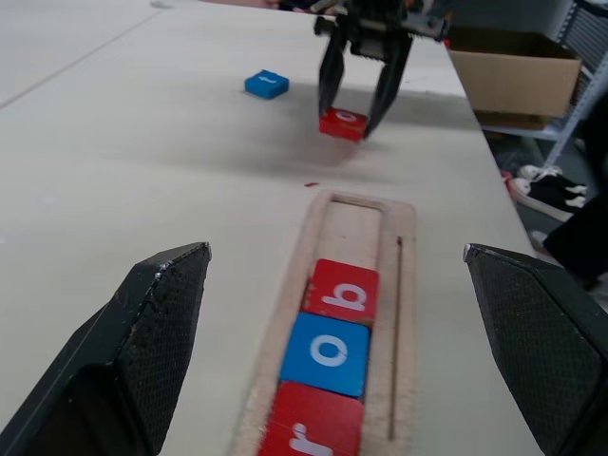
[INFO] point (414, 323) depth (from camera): 17.0 centimetres
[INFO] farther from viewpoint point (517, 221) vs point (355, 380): point (517, 221)
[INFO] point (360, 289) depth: 17.2 centimetres
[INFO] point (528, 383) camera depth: 7.5 centimetres
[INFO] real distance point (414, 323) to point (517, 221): 11.9 centimetres
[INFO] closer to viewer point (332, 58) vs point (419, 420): point (419, 420)
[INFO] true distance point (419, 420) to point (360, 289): 5.8 centimetres
